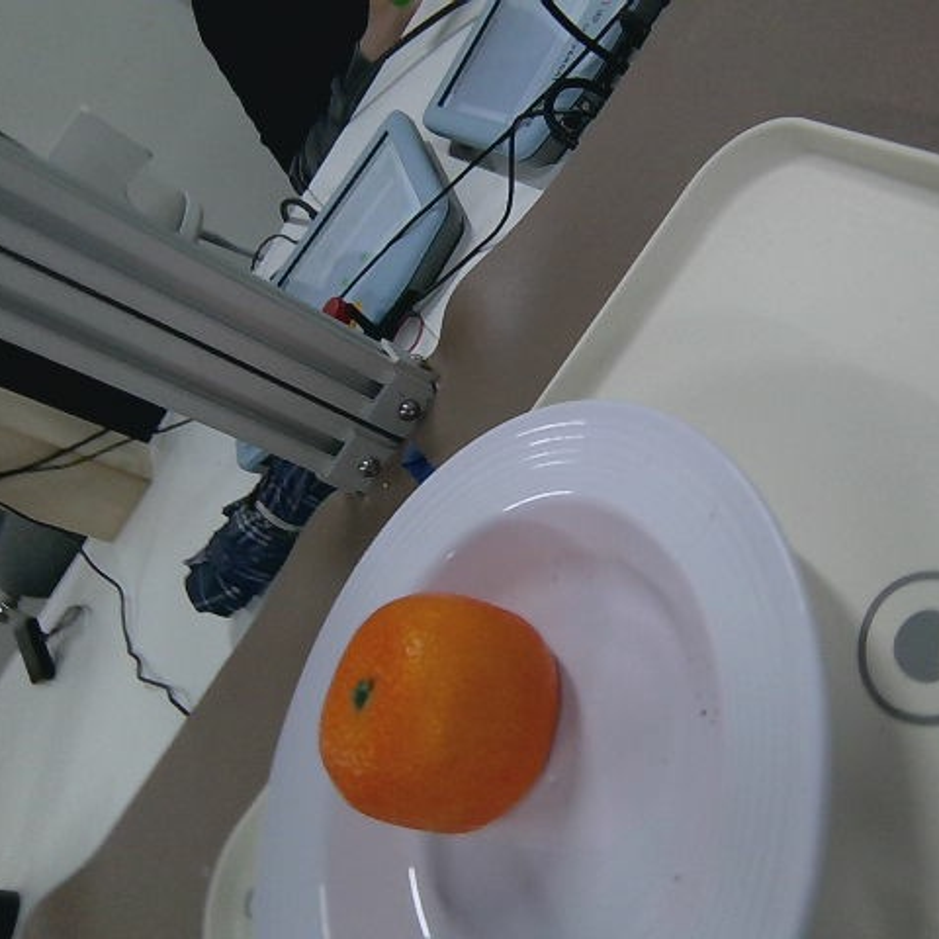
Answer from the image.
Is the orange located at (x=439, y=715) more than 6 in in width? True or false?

false

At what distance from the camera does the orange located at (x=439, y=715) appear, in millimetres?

Close to 247 mm.

